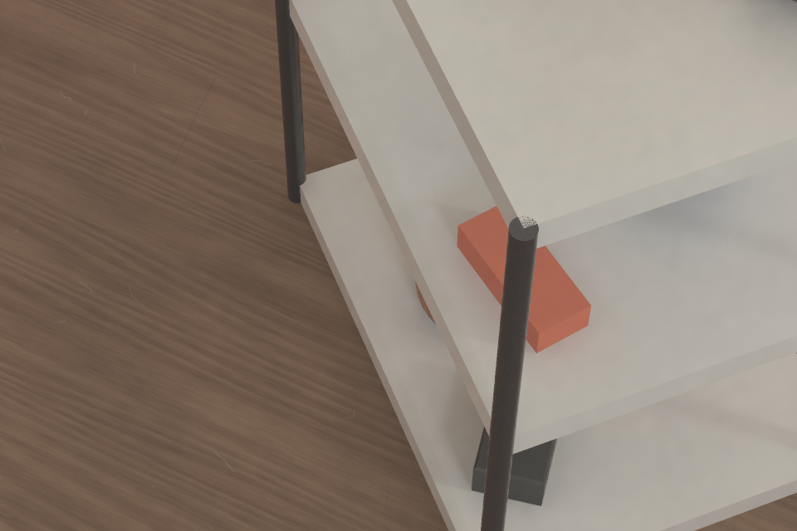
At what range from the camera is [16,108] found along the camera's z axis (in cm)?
104.7

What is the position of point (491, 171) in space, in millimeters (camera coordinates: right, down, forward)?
(29, -30, 668)

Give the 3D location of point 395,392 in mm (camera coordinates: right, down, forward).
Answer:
(-1, 57, 946)

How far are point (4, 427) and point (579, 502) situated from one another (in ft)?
0.857

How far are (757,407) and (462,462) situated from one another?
135 mm

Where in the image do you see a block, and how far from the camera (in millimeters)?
(550, 284), 792 millimeters

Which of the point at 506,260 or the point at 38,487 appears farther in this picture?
the point at 38,487

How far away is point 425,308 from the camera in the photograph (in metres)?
0.961

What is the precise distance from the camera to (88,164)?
1029 mm

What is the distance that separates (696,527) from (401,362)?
151mm

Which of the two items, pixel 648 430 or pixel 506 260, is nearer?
pixel 506 260

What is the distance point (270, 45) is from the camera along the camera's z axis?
1.069 meters

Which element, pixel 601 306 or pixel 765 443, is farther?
pixel 765 443

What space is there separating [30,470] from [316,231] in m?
0.176

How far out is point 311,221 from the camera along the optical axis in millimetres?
1006

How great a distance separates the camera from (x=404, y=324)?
96.5 centimetres

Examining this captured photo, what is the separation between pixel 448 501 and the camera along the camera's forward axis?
91.8 cm

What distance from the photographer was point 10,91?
105.2cm
